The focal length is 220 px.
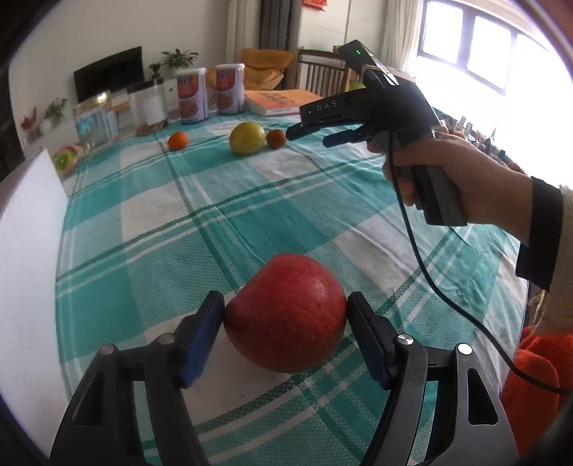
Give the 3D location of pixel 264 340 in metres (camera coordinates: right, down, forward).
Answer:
(-0.008, 0.043, 0.085)

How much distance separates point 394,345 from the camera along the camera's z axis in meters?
0.068

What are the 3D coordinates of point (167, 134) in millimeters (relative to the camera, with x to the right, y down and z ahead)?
(-228, -201, 356)

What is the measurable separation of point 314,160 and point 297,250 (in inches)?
6.58

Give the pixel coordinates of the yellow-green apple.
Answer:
(247,137)

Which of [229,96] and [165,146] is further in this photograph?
[229,96]

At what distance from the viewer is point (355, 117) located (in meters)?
0.176

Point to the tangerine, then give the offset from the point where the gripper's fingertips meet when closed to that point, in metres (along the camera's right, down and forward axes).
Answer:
(177, 140), offset (-0.169, -0.189, 0.169)

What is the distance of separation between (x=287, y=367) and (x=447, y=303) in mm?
167

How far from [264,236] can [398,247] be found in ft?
0.443

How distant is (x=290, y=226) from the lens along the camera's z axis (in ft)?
0.693

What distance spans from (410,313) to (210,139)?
37.5cm

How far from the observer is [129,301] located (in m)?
0.142

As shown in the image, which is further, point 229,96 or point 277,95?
point 277,95

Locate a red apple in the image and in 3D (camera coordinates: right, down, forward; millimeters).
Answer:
(286,312), at (1, 31, 88)

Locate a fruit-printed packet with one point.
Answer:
(66, 159)

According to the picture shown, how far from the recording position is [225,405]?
103 mm

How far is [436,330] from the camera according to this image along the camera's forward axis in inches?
5.60

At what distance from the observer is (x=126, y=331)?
0.125 meters

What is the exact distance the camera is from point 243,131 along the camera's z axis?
0.275 m

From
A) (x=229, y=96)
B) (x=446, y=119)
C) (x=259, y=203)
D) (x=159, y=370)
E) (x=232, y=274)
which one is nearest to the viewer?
(x=159, y=370)
